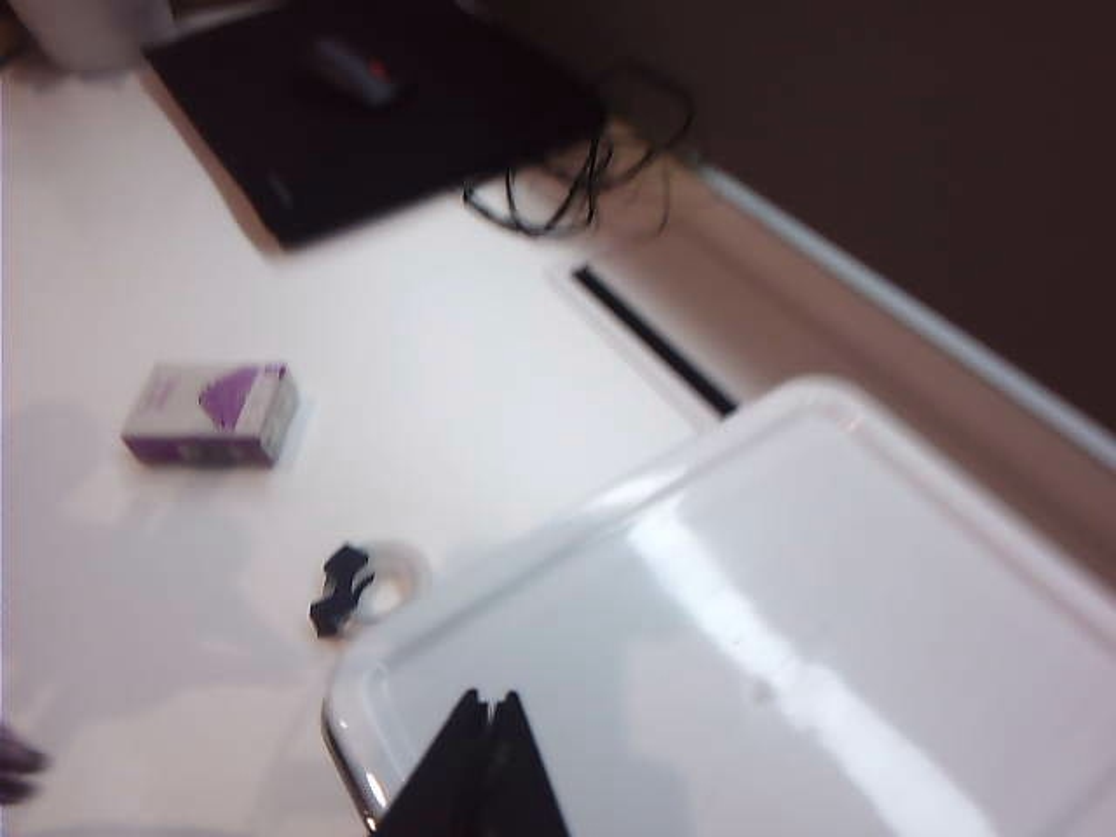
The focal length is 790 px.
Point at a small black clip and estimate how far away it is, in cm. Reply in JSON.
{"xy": [346, 579], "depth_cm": 36.1}
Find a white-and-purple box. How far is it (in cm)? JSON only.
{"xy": [199, 414], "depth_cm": 41.6}
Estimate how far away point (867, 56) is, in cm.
40.3
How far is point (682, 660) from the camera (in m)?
0.18
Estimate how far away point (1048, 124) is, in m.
0.34
